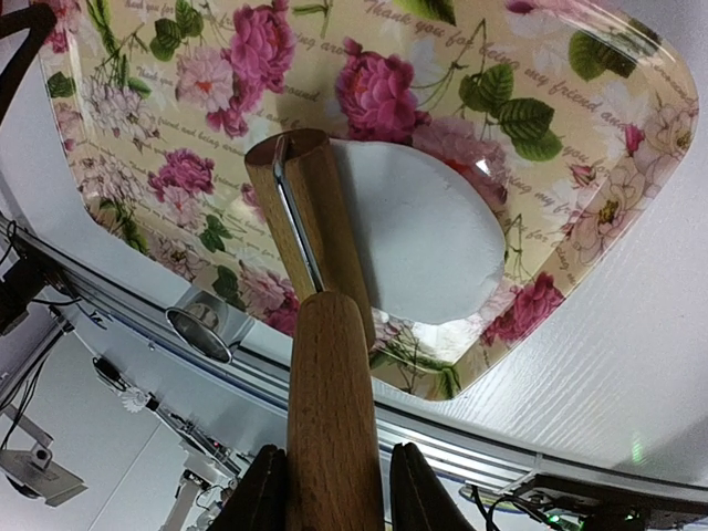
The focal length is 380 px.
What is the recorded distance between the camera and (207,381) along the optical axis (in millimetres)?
412

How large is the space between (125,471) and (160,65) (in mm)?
1931

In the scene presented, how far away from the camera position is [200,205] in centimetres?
19.7

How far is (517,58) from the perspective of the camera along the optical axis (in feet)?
0.295

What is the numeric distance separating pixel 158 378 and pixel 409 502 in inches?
23.67

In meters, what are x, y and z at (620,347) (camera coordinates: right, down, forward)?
(0.129, 0.038, 0.145)

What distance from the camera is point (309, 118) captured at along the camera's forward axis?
0.434 ft

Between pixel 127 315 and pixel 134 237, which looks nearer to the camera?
pixel 134 237

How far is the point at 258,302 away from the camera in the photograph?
0.240 m

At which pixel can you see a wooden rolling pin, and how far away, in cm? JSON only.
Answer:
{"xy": [310, 221], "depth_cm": 12.2}

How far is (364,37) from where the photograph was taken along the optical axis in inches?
4.07

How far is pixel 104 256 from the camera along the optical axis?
1.096 ft

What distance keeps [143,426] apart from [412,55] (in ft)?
6.235

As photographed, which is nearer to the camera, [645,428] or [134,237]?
[645,428]

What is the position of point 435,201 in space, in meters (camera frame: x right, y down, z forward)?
(0.031, -0.022, 0.128)

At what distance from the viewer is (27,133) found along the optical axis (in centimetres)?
24.0

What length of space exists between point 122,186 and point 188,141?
9.2 cm

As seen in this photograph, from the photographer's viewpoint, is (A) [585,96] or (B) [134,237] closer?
(A) [585,96]

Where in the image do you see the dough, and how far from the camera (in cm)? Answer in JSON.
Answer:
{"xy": [431, 243], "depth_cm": 13.9}
